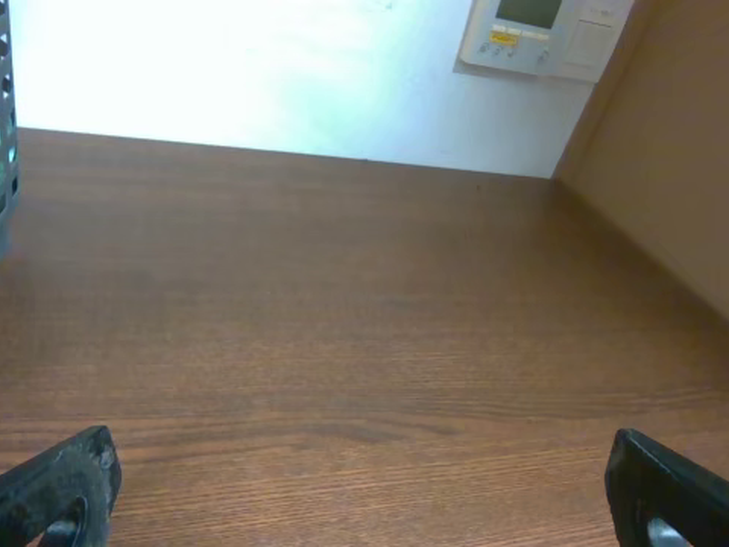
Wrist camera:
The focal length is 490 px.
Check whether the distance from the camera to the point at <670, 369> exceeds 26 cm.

Yes.

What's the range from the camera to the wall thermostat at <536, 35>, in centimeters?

60.2

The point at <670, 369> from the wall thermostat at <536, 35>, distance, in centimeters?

41.9

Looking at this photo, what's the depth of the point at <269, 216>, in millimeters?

487

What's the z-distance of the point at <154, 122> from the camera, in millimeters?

559

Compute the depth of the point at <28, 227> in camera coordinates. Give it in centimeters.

39.3

